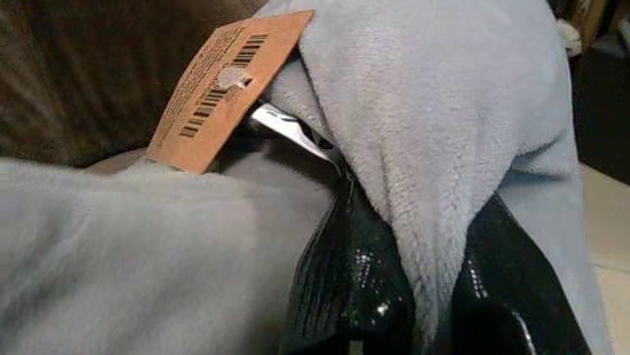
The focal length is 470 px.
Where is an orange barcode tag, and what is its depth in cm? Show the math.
Position in the image: (228, 89)
Opposite edges: (164, 163), (271, 16)
Size in pixels = sqrt((271 - 164)^2 + (163 - 16)^2) = 182 px
Physical size ≈ 4.8 cm
Distance from the camera = focal length * physical size / size in pixels = 470 * 4.8 / 182 = 12.4 cm
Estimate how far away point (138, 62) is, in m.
0.589
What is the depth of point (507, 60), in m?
0.098
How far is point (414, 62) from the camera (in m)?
0.086
